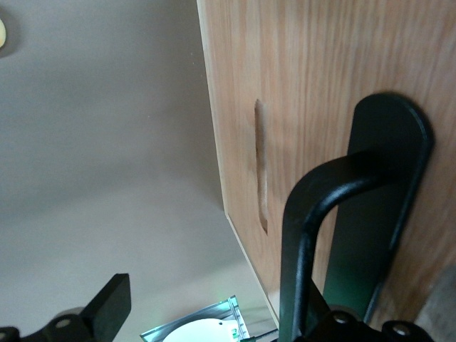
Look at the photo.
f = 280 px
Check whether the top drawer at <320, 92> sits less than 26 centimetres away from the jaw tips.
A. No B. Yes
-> B
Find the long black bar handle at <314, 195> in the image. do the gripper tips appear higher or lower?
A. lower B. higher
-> A
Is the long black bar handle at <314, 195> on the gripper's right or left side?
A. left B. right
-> B
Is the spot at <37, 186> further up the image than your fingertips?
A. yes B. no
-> A
